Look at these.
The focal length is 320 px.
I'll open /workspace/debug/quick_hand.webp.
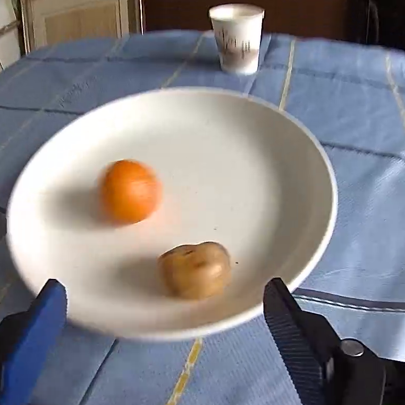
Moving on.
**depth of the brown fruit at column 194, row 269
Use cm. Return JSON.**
{"result_cm": 17.7}

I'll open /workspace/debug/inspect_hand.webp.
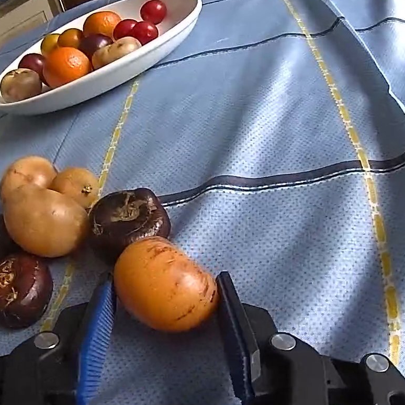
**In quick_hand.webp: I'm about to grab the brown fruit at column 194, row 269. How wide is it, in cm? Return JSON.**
{"result_cm": 4.0}

